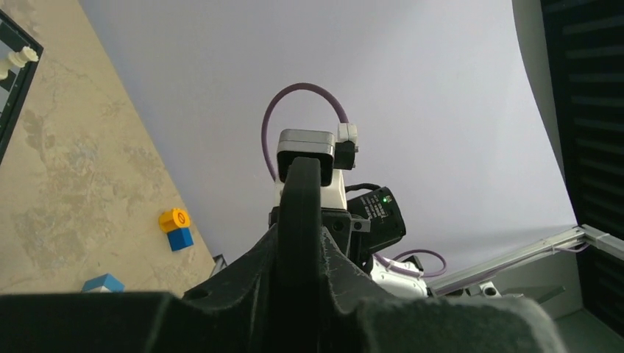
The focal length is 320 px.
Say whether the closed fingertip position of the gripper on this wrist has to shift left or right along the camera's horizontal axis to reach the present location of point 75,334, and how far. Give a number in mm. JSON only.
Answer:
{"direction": "left", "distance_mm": 16}

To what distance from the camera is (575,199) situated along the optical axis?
241.1 centimetres

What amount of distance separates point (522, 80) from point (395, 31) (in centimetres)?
34.8

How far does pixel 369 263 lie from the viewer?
1.207 feet

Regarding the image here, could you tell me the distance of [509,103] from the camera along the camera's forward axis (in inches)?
30.90

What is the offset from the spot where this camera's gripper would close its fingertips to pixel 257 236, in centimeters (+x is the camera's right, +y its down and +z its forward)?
(-14.6, 12.3, 66.5)

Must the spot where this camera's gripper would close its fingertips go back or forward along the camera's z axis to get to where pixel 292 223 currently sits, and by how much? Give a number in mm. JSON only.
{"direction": "back", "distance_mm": 53}

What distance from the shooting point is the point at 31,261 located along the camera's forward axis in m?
0.345

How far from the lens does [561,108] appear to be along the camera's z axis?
218.8 cm

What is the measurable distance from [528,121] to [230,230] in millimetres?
807

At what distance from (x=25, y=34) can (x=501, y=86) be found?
92.3 cm

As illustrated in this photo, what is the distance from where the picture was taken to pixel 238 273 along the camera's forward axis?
0.286 feet

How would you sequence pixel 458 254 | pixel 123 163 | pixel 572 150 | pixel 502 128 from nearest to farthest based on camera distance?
pixel 123 163
pixel 502 128
pixel 458 254
pixel 572 150

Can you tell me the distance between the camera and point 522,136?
0.801 meters

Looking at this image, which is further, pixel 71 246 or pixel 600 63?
pixel 600 63

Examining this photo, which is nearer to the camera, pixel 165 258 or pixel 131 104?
pixel 165 258

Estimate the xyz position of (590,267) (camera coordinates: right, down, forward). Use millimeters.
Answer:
(2228, 718, 2546)

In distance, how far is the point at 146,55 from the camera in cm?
68.5

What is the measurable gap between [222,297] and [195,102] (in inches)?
28.58

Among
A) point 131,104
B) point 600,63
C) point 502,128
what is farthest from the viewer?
point 600,63

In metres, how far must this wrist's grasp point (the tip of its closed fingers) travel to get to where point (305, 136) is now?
0.100

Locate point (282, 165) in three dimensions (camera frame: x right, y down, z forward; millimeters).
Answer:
(-25, -10, 229)

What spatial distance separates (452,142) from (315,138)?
0.660 meters

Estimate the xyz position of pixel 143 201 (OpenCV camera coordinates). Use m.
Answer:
(-0.324, 0.042, 0.586)

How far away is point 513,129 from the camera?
2.615 feet

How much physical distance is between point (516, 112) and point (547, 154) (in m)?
0.143

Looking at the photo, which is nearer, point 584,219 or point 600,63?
point 600,63
